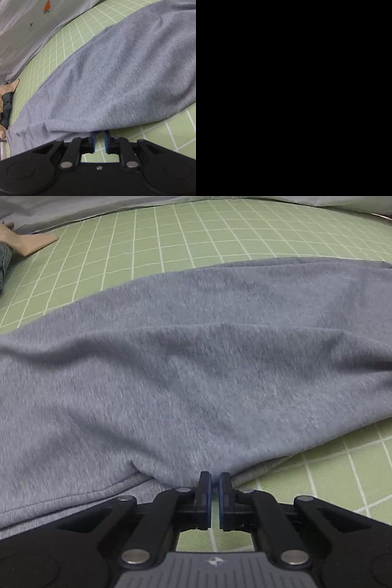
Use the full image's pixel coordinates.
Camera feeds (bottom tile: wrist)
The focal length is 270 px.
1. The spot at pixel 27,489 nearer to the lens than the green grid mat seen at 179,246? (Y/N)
Y.
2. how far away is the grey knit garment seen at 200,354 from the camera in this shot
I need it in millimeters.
202 mm.
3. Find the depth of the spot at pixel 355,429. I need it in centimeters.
17.1 cm.
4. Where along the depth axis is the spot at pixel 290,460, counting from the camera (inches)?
7.0 in.
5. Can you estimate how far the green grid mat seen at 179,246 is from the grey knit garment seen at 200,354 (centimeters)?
23.1 cm.
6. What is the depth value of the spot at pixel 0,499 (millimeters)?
163 mm.
